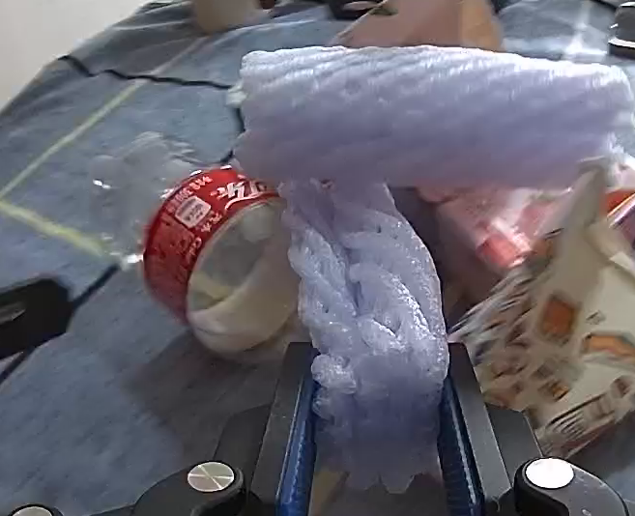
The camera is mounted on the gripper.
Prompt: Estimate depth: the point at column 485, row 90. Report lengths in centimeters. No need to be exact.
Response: 13 centimeters

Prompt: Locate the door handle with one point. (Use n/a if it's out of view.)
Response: n/a

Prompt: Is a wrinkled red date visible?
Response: no

